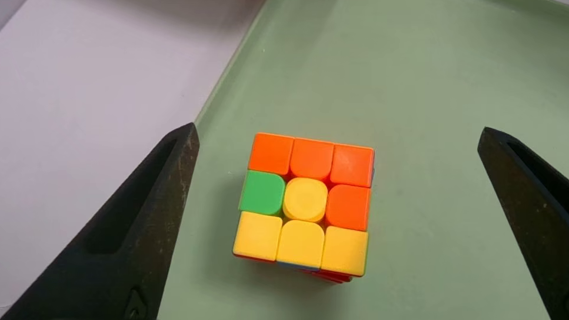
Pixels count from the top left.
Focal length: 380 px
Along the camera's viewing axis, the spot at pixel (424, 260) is 20.6 centimetres out.
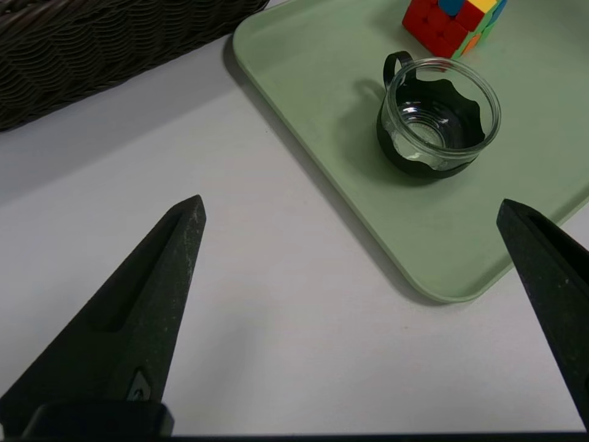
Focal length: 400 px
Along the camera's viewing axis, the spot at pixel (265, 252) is 25.8 centimetres out.
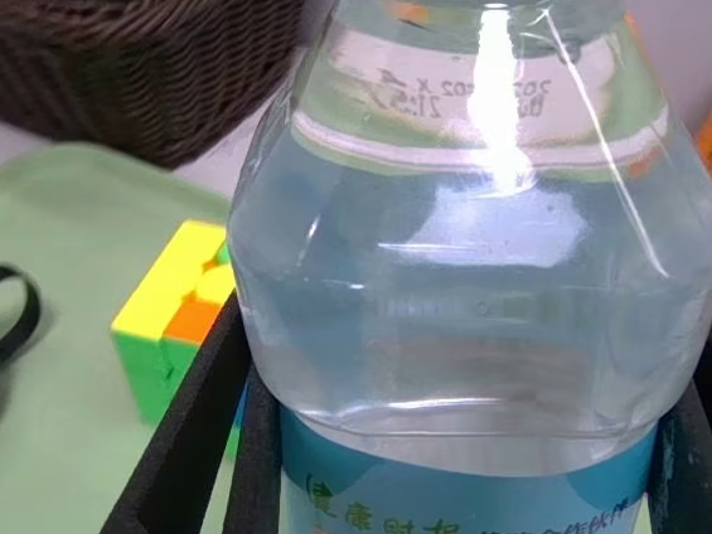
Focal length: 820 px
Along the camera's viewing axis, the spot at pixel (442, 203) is 8.3 centimetres out.
